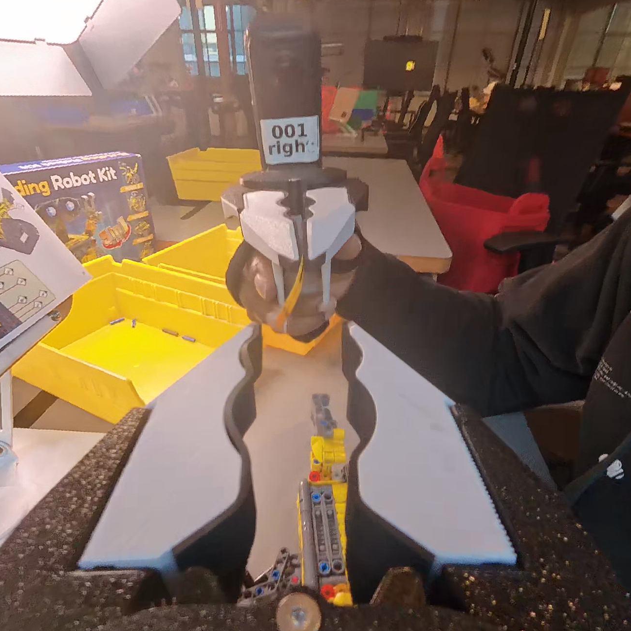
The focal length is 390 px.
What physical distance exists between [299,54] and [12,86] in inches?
21.56

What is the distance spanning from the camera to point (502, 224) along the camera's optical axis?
1094 millimetres

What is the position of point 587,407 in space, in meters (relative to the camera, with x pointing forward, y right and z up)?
(0.342, 0.242, -0.085)

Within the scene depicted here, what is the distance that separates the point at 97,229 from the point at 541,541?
0.742 metres

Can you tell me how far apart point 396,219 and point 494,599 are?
0.994 m

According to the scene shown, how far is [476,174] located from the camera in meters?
1.452

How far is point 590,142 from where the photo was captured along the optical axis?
3.871ft

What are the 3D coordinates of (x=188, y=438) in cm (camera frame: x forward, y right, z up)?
(8.2, -2.8, -2.7)

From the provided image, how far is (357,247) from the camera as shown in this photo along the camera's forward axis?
270 mm

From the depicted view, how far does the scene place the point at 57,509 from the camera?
65mm

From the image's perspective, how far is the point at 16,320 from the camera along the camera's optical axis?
0.297 metres

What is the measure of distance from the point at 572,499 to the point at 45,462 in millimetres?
504

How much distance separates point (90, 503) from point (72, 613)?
0.020 metres

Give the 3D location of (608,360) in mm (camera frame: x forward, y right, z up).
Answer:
(330, 247, -41)

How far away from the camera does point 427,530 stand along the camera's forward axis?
6.3 cm

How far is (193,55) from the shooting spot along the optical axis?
4315mm

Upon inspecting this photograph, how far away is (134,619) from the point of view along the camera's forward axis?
0.150 feet
